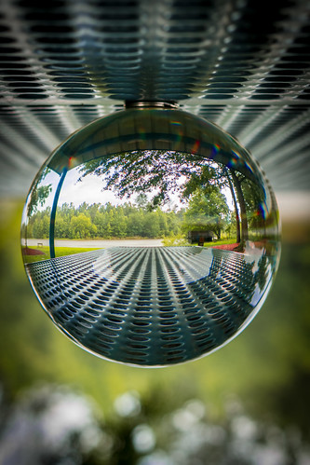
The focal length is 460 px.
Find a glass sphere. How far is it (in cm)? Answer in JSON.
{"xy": [150, 238], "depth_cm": 14.2}
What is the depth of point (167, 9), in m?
0.11
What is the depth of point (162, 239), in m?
0.14
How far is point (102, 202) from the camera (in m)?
0.14
